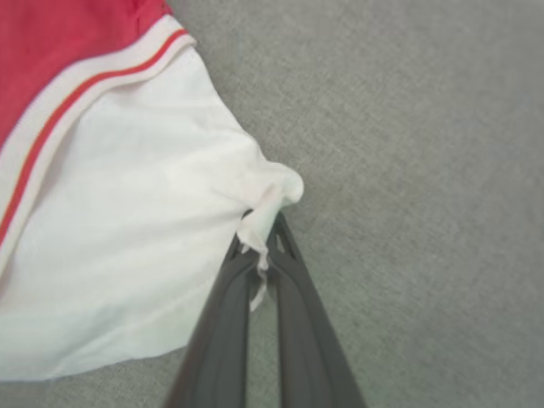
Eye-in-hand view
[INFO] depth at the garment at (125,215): 0.115 m
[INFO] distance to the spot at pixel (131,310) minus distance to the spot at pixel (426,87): -0.042 m
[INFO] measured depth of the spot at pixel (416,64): 0.157 m
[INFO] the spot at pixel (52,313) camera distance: 0.107 m
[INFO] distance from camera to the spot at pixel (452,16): 0.170 m
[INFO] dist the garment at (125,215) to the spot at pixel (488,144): 0.194 m
